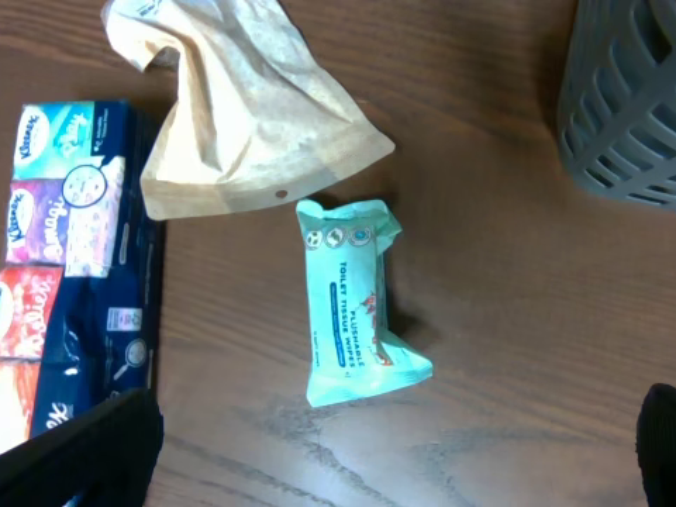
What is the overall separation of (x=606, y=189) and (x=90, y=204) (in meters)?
0.313

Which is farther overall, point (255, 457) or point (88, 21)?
point (88, 21)

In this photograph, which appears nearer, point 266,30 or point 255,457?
point 255,457

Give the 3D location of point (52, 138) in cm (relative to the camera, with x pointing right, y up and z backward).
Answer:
(-17.7, 7.1, -29.7)

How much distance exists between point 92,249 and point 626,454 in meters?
0.350

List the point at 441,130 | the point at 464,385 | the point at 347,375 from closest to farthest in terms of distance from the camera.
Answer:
the point at 347,375 → the point at 464,385 → the point at 441,130

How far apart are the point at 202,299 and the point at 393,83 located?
204mm

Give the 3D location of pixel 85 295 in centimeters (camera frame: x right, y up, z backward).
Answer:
(-14.8, -2.4, -27.9)

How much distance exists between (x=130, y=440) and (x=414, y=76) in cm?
30.0

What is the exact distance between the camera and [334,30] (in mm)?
337

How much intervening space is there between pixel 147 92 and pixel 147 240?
4.70 inches

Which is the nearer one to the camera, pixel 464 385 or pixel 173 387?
pixel 464 385

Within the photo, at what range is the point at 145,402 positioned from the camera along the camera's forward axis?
0.093 m

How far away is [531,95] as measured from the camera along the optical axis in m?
0.309

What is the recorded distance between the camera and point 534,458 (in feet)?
0.918

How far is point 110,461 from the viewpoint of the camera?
84mm

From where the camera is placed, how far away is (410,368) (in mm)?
257

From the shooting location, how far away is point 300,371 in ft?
1.015

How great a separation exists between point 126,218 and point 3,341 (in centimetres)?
9.6

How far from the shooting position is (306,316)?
314 mm

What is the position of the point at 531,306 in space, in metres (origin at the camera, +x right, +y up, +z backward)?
(0.128, -0.035, -0.292)

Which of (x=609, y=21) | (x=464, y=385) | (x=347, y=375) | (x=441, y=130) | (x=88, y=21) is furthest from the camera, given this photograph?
(x=88, y=21)

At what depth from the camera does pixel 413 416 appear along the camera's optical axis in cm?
29.5
